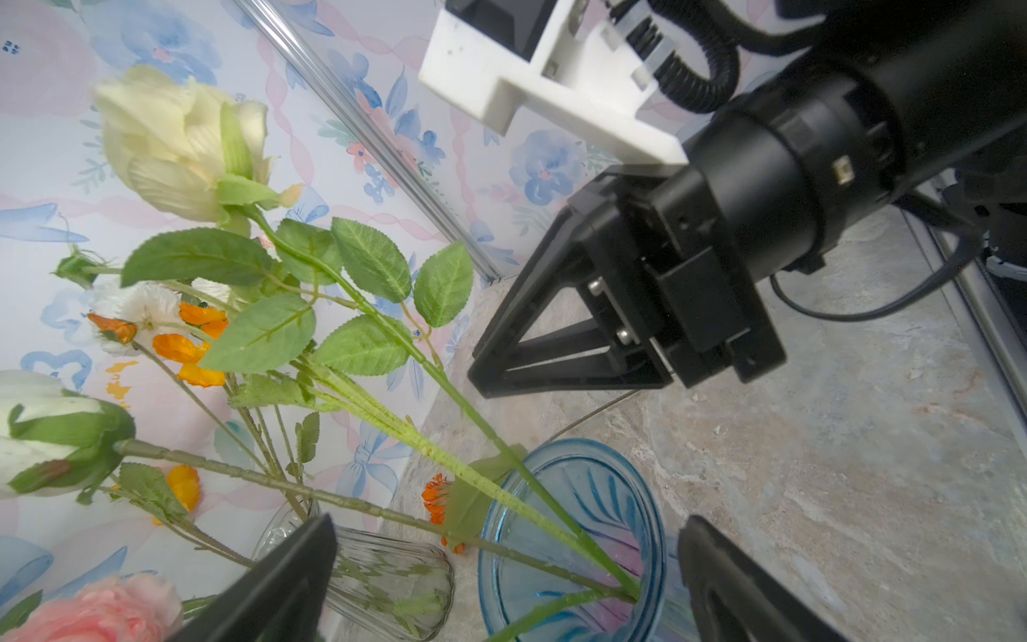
The physical width of the leaf at (x=269, y=333) comes out to three centimetres.
Measured from the camera, the closer of the leaf at (x=269, y=333) and the orange bloom at (x=119, y=330) is the leaf.
The blue vase sits twenty centimetres from the camera.
